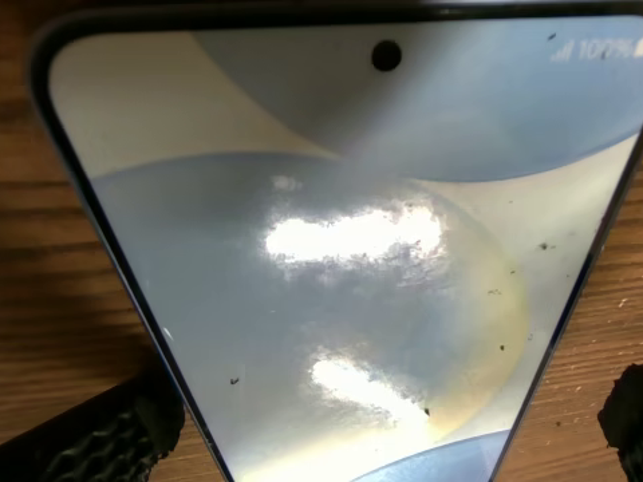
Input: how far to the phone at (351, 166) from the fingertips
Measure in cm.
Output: Estimated at 5.8 cm.
